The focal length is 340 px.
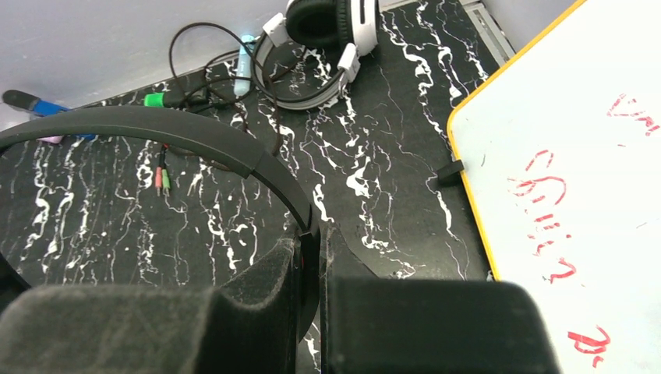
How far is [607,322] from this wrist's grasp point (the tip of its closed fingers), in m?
0.256

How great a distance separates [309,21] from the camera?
1.599 feet

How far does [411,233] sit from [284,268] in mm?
326

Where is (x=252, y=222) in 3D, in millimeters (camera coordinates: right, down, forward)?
(-101, 41, 438)

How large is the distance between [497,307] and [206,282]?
0.431 m

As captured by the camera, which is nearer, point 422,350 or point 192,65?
point 422,350

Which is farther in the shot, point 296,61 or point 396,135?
point 296,61

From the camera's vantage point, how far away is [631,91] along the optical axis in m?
0.254

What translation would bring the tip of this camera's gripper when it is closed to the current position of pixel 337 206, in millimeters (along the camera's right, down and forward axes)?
(16, 3, 277)

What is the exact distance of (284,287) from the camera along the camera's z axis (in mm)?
77

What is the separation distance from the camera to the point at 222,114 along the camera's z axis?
0.522m

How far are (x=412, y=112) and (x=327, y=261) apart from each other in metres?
0.405

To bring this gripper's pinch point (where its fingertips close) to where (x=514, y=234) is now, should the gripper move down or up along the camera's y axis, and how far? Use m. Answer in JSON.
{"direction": "down", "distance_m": 0.026}

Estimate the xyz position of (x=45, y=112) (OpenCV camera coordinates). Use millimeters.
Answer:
(-454, -124, 532)

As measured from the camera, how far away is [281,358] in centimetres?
6.1

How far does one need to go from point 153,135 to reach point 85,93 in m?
0.629

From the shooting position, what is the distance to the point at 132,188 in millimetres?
494

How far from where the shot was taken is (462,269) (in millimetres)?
371

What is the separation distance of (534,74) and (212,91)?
0.447m

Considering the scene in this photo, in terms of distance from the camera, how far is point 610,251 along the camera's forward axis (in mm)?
257

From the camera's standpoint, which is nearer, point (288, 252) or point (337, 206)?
point (288, 252)

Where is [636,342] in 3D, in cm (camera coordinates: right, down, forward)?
(21.7, 10.8, 23.9)

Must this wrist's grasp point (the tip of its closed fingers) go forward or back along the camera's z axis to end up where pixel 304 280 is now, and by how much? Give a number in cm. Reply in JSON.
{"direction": "back", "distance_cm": 4.0}

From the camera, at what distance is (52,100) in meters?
0.588

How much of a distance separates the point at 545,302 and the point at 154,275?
43.8cm

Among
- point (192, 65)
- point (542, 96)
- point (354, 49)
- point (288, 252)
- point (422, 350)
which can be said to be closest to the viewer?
point (422, 350)

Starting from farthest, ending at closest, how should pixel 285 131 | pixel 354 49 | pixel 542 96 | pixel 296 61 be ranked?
pixel 296 61 > pixel 285 131 > pixel 354 49 > pixel 542 96
